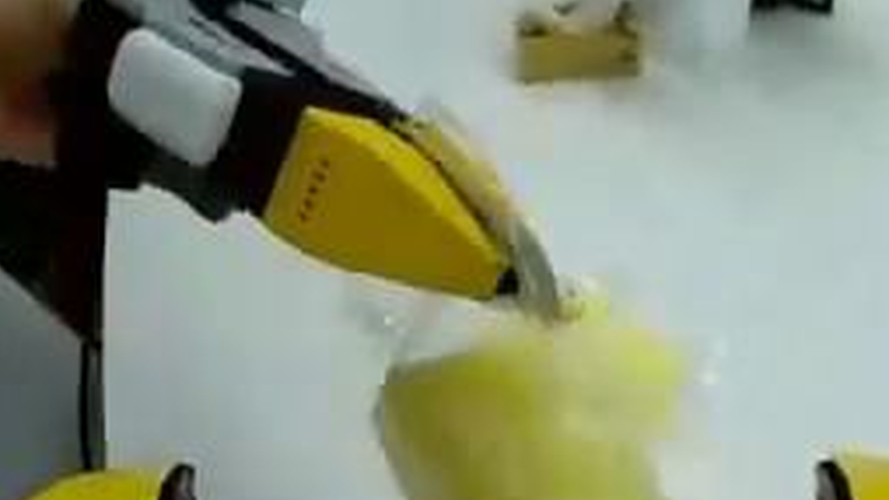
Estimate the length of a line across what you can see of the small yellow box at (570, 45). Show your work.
True size ≈ 13.1 cm
Edge pixels: (517, 51), (639, 39)
Apparent size = √((639 - 517)² + (51 - 39)²) = 123 px
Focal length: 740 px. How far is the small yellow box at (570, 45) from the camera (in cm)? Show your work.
Depth = focal length × true size / apparent size = 740 × 13.1 / 123 = 78.8 cm
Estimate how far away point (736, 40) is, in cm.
82.5
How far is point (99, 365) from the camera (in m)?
0.476
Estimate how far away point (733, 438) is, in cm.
36.1
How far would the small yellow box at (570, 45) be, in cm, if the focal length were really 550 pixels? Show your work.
Depth = focal length × true size / apparent size = 550 × 13.1 / 123 = 58.6 cm
